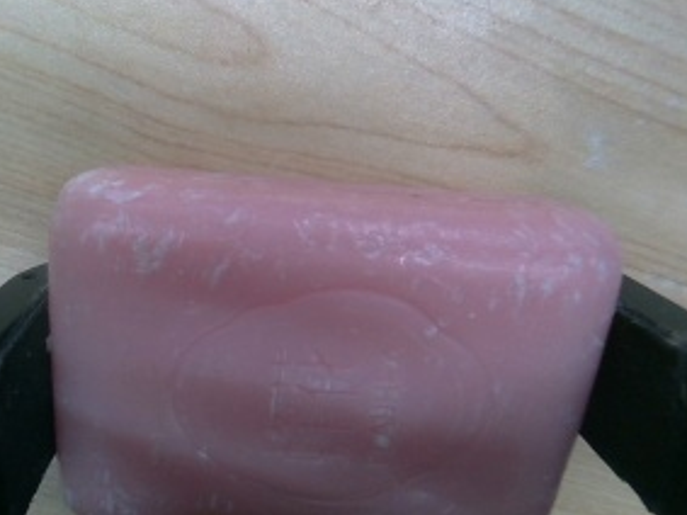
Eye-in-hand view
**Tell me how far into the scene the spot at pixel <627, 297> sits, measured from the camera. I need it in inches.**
3.2 in

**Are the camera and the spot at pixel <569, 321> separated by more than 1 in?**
Yes

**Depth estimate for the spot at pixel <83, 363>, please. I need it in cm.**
6.2 cm

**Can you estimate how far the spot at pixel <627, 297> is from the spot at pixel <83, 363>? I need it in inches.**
3.0 in

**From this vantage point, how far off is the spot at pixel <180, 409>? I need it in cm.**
6.4 cm

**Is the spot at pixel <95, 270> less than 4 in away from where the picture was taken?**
Yes

